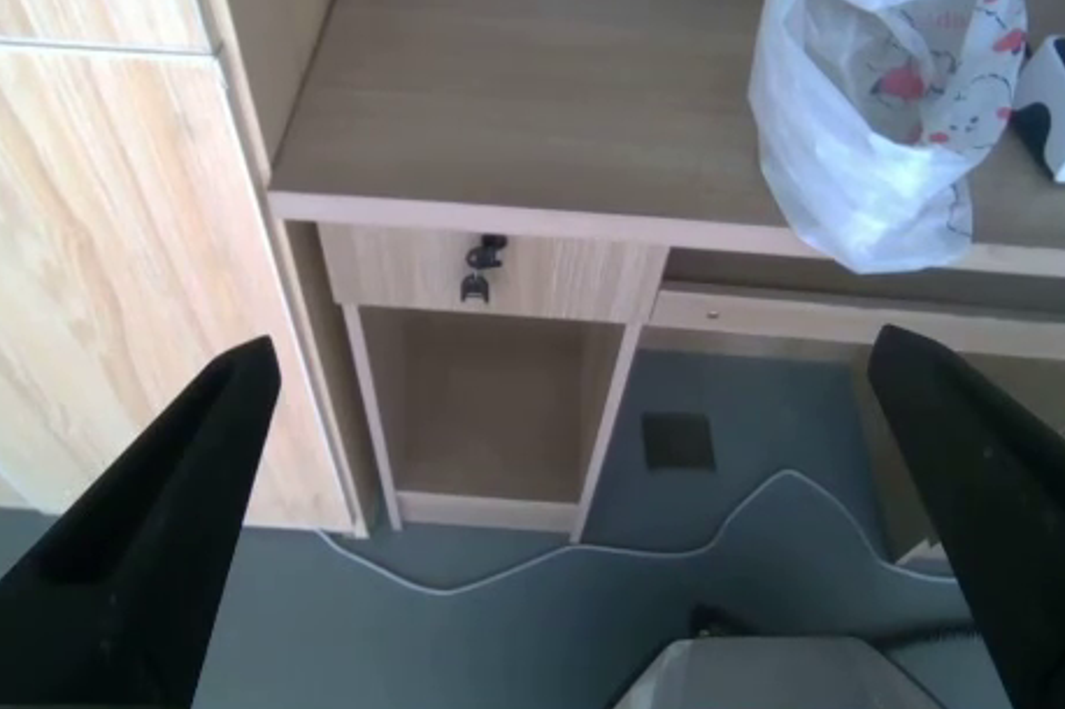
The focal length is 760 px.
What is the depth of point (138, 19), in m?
0.471
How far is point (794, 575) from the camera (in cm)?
113.4
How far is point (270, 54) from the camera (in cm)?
57.1
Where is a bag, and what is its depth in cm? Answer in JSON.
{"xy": [889, 31], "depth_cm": 69.3}
